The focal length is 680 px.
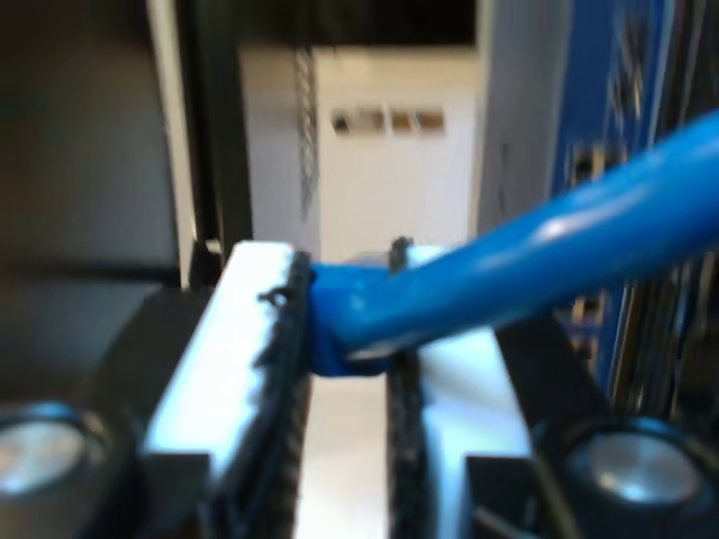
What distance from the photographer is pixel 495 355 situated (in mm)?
82

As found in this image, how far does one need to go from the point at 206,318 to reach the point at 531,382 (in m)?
0.041

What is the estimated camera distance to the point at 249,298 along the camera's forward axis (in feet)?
0.302

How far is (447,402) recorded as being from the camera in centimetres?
7.4

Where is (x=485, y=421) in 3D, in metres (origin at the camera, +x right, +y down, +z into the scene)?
(0.012, 0.016, 0.071)

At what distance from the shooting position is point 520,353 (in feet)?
0.271

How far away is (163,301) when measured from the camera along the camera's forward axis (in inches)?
3.56

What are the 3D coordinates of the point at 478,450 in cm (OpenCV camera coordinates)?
(1.1, 1.8, 6.7)

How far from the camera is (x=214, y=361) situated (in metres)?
0.079

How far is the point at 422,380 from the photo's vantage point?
3.07 inches

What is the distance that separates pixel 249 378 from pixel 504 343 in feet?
0.103

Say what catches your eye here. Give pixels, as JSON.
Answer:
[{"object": "blue cable", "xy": [539, 248]}]

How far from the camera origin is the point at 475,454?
0.217ft
